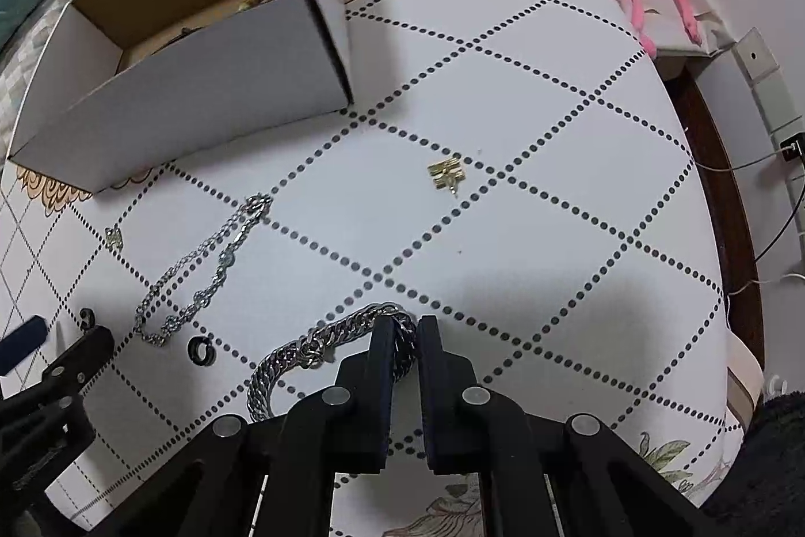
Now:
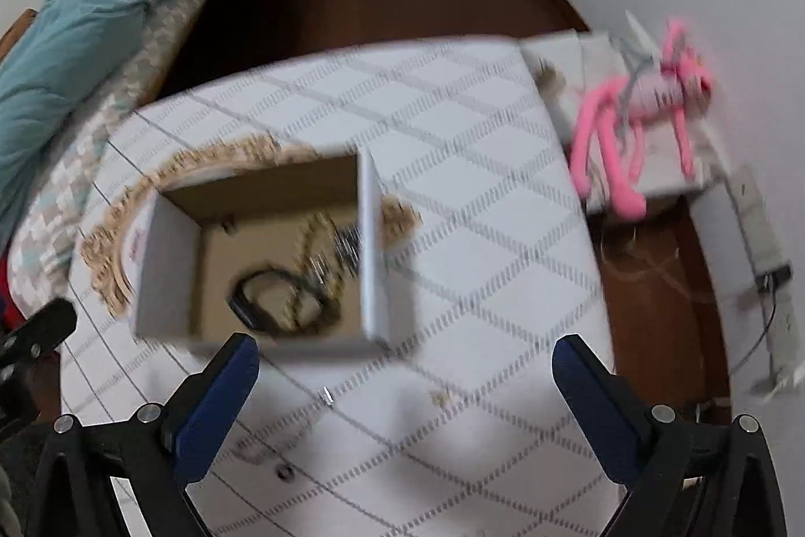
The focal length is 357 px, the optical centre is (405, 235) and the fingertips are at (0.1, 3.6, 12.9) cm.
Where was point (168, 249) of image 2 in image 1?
[71, 64]
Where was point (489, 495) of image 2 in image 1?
[553, 358]
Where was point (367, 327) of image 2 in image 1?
out of view
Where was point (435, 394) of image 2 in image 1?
[438, 170]
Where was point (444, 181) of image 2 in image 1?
out of view
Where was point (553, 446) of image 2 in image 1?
[640, 259]
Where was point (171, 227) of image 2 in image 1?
[80, 43]
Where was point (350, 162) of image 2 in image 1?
out of view
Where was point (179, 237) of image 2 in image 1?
[93, 59]
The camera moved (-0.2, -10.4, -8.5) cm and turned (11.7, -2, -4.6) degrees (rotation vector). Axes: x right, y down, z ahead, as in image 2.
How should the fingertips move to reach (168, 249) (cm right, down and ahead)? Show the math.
In image 1: (71, 64)
Lens distortion: too large to triangulate
Estimated depth: about 24.1 cm
Right of the camera: about -19.1 cm
Down from the camera: about 1.1 cm
From the fingertips = (right, down, depth) - fingertips = (-19.1, 1.1, 24.1) - (0.1, 3.6, 12.9) = (-19.2, -2.5, 11.2) cm
Between the fingers? no
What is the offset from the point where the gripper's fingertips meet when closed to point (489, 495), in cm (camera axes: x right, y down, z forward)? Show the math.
In image 1: (553, 358)
Lens distortion: too large to triangulate
Estimated depth: about 19.4 cm
Right of the camera: about 5.8 cm
Down from the camera: about 18.0 cm
From the fingertips = (right, down, depth) - fingertips = (5.8, 18.0, 19.4) - (0.1, 3.6, 12.9) = (5.7, 14.4, 6.5) cm
Between the fingers? no
